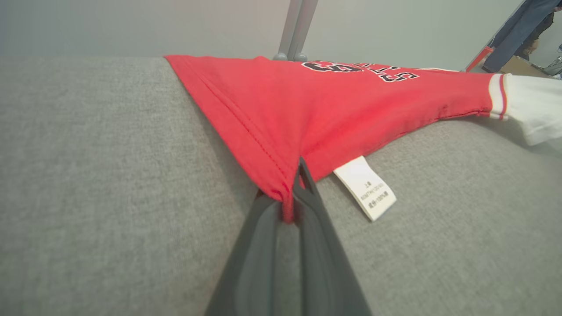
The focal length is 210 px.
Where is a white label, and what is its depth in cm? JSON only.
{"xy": [365, 188], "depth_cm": 11.3}
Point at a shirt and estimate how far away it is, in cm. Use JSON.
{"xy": [334, 101], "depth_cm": 15.4}
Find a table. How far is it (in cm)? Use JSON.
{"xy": [87, 176], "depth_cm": 8.6}
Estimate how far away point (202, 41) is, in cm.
43.9
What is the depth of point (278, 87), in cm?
14.8
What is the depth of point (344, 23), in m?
0.549
